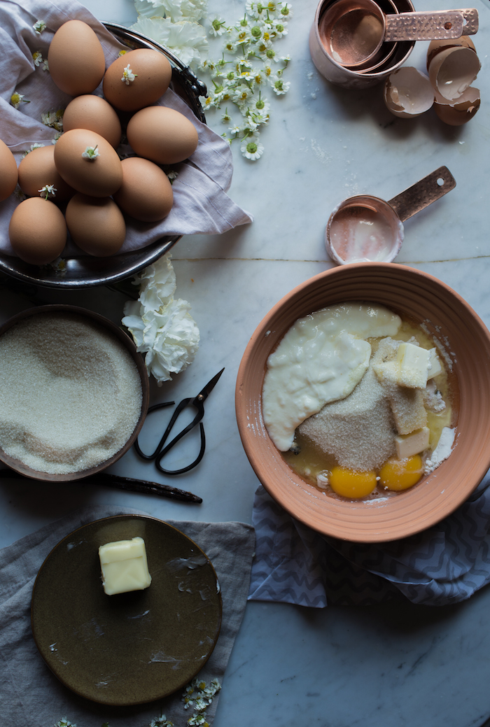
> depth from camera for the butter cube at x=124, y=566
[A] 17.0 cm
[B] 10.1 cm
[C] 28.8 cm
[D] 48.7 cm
D
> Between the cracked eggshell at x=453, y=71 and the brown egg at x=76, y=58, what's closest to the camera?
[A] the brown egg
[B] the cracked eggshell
A
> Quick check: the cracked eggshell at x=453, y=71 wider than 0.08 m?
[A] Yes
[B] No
B
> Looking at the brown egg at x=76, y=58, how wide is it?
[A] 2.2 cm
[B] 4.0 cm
B
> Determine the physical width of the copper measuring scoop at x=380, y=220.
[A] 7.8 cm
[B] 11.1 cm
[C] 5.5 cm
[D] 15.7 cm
C
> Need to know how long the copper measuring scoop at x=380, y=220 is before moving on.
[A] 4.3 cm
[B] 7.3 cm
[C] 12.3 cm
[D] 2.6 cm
C
